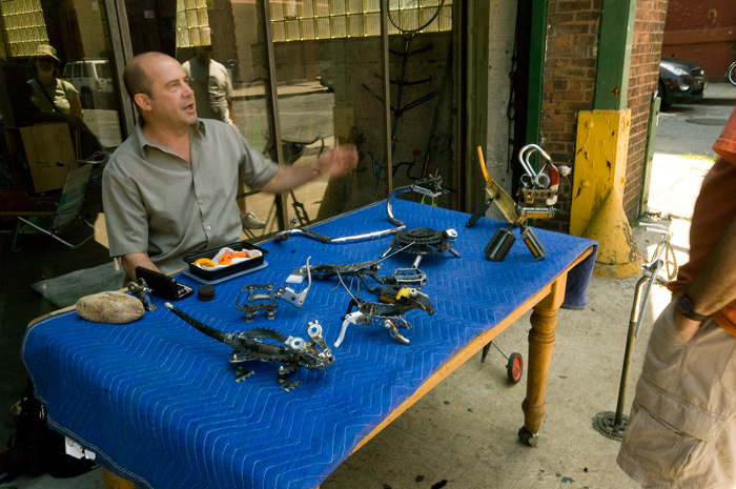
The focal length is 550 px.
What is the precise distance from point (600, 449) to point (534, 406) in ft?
1.21

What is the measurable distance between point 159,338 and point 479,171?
12.7 feet

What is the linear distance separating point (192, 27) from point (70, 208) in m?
1.39

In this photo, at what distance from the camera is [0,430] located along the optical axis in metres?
2.60

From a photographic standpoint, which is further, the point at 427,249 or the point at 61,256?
the point at 61,256

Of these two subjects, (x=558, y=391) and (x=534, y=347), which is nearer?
(x=534, y=347)

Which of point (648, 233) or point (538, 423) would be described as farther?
point (648, 233)

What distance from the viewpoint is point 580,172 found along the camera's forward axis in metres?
4.40

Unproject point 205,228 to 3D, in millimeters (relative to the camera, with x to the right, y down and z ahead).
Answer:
(-747, -72, 2506)

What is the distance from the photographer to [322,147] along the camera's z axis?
4.51 metres

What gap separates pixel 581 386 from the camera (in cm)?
301

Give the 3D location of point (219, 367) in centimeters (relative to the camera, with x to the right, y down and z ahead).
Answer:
(-40, 33, 148)

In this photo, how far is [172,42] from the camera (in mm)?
3268

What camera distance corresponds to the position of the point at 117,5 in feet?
8.76

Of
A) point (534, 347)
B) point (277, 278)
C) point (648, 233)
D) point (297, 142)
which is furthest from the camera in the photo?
point (648, 233)

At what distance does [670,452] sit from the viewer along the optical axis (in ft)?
5.23

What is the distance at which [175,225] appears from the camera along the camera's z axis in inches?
96.0

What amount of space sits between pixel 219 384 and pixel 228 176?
143cm

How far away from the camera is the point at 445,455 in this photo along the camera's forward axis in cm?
255

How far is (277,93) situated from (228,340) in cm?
253

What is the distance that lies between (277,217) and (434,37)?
7.70 feet

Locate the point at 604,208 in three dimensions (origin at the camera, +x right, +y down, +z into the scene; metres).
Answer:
(1.87, -0.28, 4.32)

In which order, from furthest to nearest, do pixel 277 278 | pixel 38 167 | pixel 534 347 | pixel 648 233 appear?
1. pixel 648 233
2. pixel 38 167
3. pixel 534 347
4. pixel 277 278
